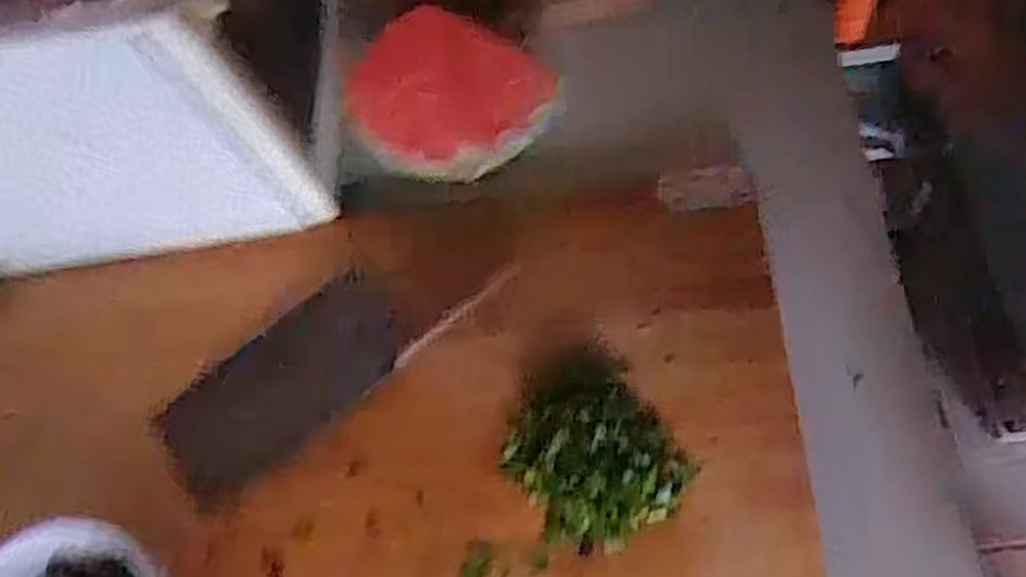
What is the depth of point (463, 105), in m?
0.68
